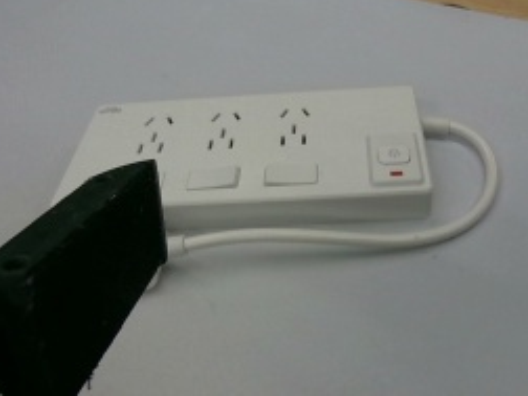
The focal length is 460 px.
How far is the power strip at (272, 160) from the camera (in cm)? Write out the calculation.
Real size ≈ 20.9 cm
Opposite edges: (66, 173), (423, 151)
Size in the image = sqrt((423 - 66)^2 + (173 - 151)^2) = 358 px
Depth = focal length * real size / size in the image = 460 * 20.9 / 358 = 26.9 cm
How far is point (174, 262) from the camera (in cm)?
24.9
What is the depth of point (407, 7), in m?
0.402
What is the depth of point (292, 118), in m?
0.283
